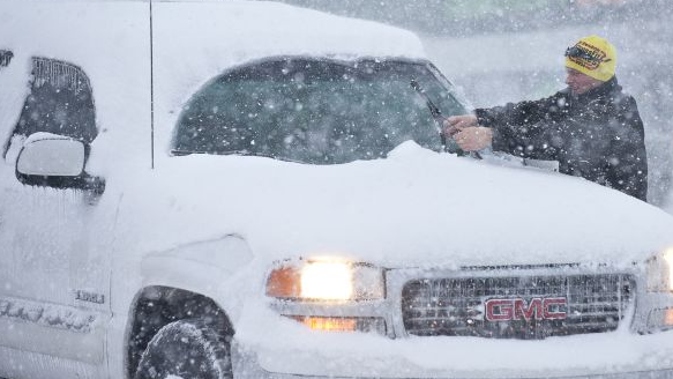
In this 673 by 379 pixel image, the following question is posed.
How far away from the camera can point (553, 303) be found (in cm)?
898

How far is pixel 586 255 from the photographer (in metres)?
9.05

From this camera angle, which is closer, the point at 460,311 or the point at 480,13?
the point at 460,311

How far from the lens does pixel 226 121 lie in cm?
1103

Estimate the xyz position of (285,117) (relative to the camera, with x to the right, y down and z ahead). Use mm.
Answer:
(-207, -295, 11342)

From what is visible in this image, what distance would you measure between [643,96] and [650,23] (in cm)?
205

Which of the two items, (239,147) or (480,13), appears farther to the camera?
(480,13)

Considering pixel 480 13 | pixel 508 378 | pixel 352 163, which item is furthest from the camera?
pixel 480 13

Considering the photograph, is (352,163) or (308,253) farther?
(352,163)

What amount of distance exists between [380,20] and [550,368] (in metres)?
50.0

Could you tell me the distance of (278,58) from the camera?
11.7 metres

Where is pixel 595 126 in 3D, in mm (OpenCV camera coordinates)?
(1109, -270, 11900)

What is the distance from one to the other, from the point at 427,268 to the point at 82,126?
10.6 feet

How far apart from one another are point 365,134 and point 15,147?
1.52 metres

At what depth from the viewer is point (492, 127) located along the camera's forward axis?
39.2ft

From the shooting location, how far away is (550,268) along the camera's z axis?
8958 mm

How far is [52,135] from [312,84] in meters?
1.92

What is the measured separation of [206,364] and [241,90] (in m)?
2.55

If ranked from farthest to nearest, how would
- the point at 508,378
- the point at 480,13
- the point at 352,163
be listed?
1. the point at 480,13
2. the point at 352,163
3. the point at 508,378

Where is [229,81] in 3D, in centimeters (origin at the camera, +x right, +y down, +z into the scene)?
(-44, -44, 1130)

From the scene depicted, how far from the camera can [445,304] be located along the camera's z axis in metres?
8.77

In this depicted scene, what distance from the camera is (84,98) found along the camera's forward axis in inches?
458

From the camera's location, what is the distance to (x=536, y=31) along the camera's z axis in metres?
57.0
